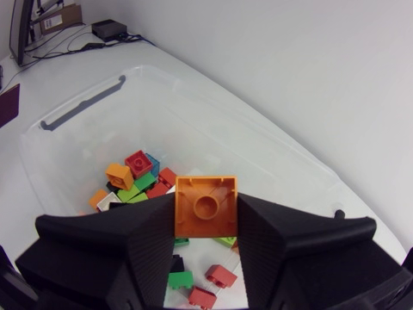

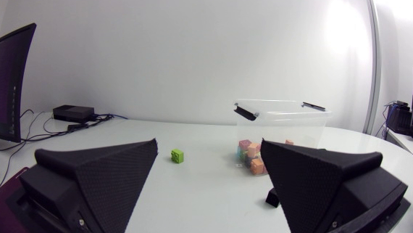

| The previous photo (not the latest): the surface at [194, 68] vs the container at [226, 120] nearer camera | The container at [226, 120]. |
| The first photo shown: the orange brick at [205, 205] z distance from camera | 10.0 centimetres. |
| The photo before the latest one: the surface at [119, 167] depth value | 25.4 centimetres. |
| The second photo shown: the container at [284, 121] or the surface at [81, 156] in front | The surface at [81, 156]. |
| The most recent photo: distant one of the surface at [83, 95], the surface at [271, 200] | The surface at [83, 95]. |
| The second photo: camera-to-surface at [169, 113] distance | 80.3 centimetres. |
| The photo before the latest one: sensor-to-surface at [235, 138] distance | 20.0 centimetres. |
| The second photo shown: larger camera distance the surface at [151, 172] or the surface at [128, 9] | The surface at [128, 9]. |
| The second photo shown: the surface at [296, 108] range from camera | 55.1 centimetres. |
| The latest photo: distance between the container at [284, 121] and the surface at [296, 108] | 25.5 centimetres. |
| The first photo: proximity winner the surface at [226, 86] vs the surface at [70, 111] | The surface at [70, 111]. |
